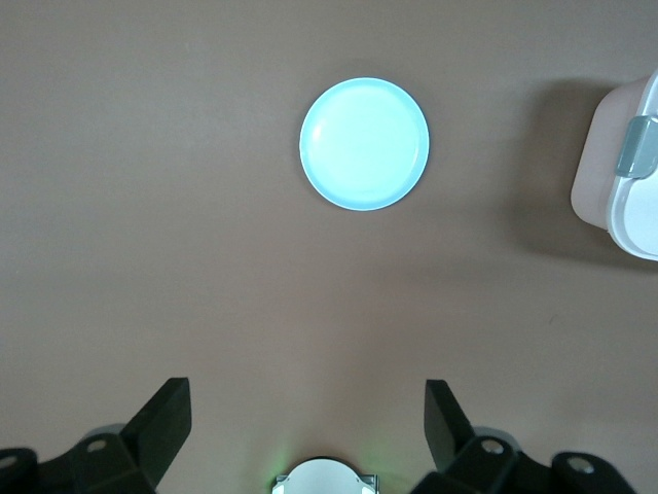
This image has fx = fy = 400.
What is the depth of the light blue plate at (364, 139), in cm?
56.1
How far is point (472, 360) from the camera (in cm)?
66.6
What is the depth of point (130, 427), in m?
0.12
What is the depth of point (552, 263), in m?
0.62
